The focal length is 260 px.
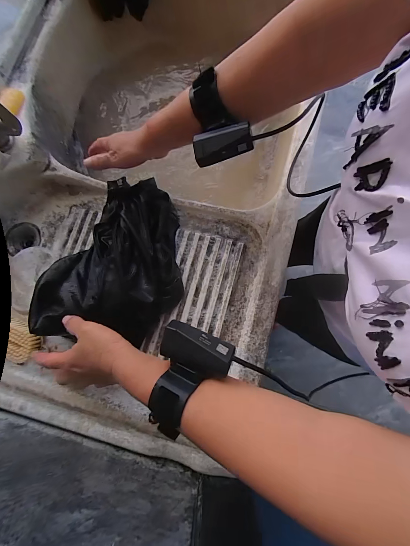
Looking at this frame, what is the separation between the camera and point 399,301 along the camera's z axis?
0.161 metres

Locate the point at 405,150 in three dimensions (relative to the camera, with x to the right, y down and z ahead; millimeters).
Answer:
(127, -78, 166)

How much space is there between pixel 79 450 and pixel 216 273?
30.3 centimetres

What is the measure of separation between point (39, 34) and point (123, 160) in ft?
1.279

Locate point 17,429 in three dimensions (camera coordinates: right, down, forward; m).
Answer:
(-0.243, 0.203, 0.340)

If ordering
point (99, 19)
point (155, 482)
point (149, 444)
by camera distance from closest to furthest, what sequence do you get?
point (155, 482) < point (149, 444) < point (99, 19)

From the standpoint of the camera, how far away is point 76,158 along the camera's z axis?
60.9 cm

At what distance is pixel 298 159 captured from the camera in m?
0.438

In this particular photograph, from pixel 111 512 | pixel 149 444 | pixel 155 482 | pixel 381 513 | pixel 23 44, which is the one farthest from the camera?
pixel 23 44

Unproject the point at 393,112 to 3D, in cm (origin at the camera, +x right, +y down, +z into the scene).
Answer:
(11.8, -10.1, 16.4)

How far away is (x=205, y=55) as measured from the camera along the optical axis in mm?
622

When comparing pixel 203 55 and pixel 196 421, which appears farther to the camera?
pixel 203 55

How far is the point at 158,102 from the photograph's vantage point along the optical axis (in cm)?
62.1

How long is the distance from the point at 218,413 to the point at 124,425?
0.695 feet

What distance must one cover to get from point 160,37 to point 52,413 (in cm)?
79.3

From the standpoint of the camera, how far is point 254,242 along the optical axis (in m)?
0.431

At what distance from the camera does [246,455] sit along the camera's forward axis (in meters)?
0.202

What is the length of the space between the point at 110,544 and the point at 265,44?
472mm

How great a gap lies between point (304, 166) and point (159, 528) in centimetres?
50.9

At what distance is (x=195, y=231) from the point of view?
1.486ft

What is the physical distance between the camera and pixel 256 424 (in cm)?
21.2

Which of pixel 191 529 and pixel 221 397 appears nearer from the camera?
pixel 221 397

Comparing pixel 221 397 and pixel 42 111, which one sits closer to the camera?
pixel 221 397
